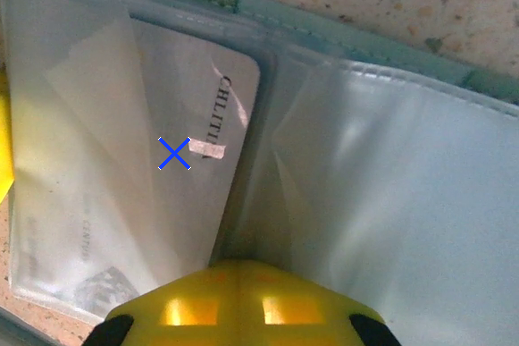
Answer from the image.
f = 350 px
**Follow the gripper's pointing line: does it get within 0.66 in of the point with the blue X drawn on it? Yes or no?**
no

